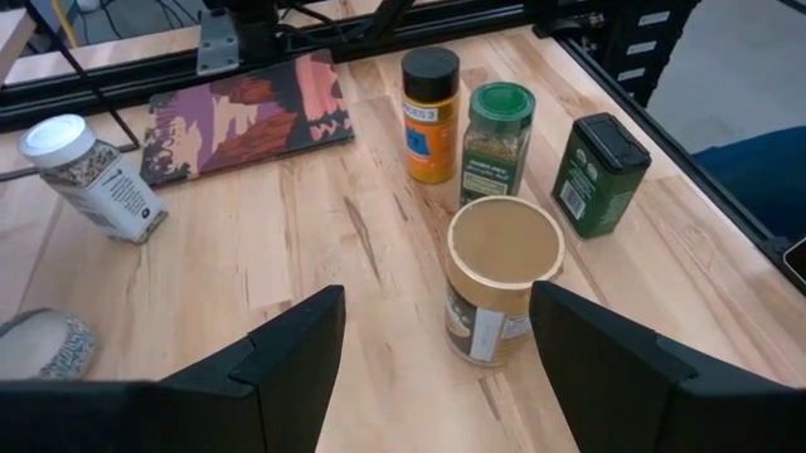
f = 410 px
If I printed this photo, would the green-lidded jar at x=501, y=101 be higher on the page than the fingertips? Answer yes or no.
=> Yes.
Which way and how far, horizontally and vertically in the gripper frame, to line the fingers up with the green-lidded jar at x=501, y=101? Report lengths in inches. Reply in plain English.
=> In the gripper's own frame, pointing the fingers straight at the green-lidded jar at x=501, y=101 calls for a shift of 2.1 in right and 1.7 in up.
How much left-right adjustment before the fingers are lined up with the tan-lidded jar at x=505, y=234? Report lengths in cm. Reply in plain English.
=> In the left-right direction, the tan-lidded jar at x=505, y=234 is displaced from the claw by 4.1 cm right.
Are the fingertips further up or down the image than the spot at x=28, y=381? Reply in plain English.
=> The fingertips are further up in the image.
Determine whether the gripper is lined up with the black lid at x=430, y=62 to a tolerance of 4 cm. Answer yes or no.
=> no
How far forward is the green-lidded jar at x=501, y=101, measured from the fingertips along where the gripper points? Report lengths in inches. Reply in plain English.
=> Only counting the approach direction, the green-lidded jar at x=501, y=101 is forward of the fingertip plane by 7.7 in.
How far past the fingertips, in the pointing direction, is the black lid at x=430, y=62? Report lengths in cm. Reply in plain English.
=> Ignoring sideways offset, the black lid at x=430, y=62 is ahead of the fingertips along the approach axis by 23.2 cm.
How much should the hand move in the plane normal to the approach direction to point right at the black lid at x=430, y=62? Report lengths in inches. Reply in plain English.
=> To line the gripper up with the black lid at x=430, y=62 in its own frame, it should move 0.3 in right and 2.8 in up.
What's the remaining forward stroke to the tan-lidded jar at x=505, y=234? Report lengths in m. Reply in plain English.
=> Projected onto the approach axis, the distance from the fingertips to the tan-lidded jar at x=505, y=234 comes to 0.103 m.
